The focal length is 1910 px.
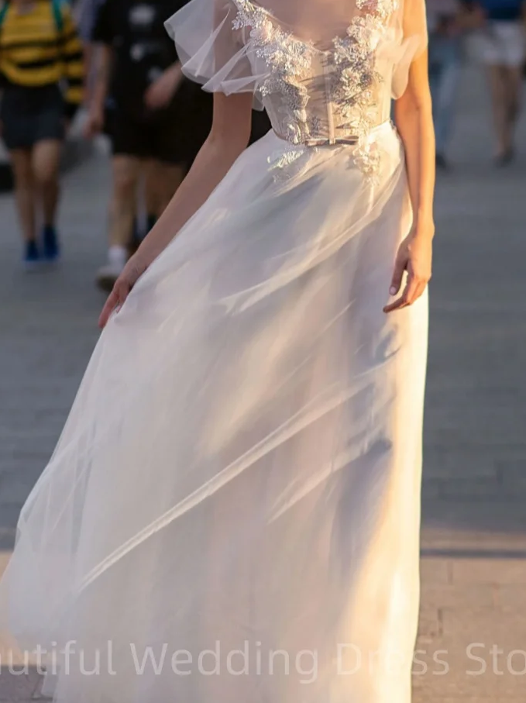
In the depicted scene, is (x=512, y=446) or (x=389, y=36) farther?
(x=512, y=446)

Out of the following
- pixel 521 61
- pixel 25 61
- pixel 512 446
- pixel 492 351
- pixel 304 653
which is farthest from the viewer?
pixel 521 61

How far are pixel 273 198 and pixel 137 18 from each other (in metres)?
5.82

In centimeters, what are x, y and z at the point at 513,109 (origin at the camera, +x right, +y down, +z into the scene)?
(219, -211, 1664)

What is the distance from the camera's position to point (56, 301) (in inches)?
398

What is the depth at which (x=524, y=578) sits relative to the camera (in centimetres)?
539

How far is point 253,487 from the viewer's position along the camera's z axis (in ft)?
13.1

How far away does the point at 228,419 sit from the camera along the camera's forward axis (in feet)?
13.1

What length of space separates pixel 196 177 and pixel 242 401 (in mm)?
548

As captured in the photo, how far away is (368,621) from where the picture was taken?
12.9 feet

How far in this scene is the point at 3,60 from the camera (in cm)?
1111

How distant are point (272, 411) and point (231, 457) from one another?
13 cm

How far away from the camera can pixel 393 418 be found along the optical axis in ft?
13.0

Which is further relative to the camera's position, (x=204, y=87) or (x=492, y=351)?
(x=492, y=351)

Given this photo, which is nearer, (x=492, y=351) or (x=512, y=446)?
(x=512, y=446)

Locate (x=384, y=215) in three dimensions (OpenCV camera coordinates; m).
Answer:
(0.26, -0.29, 4.01)

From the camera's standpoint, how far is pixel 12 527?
19.7ft

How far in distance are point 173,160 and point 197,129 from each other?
1.95 ft

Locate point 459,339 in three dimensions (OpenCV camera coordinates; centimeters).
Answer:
(92, -6, 890)

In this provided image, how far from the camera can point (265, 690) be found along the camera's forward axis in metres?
3.92

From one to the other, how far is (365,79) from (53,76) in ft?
24.0

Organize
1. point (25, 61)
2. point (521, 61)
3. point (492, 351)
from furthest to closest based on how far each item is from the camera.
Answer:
point (521, 61) → point (25, 61) → point (492, 351)

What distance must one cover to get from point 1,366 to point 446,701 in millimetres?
4421
